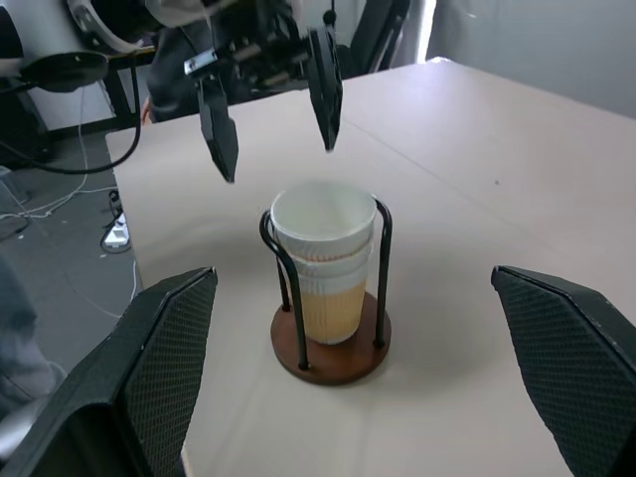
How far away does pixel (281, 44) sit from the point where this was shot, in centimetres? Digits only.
24.9

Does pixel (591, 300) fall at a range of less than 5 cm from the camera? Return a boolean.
False

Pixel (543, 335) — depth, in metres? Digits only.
0.081

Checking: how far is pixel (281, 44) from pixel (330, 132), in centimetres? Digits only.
6.4

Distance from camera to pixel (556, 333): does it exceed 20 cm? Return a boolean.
False

